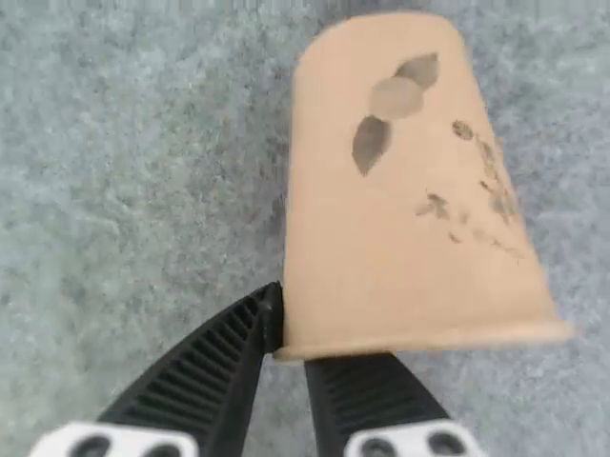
What's the depth to point (64, 48)? (Unit: centimeters)
15.8

What's the depth to point (283, 117)? (Unit: centimeters)
15.8

What's the depth to point (163, 48)? (Unit: centimeters)
15.6

What's the depth to point (510, 369)? (Unit: centimeters)
16.2

What's the depth to point (181, 49)? (Unit: centimeters)
15.6

What's the depth to point (178, 335)? (Unit: centimeters)
16.6

How far does point (137, 319) lie from the point of view of this shot? (Unit: centimeters)
16.7

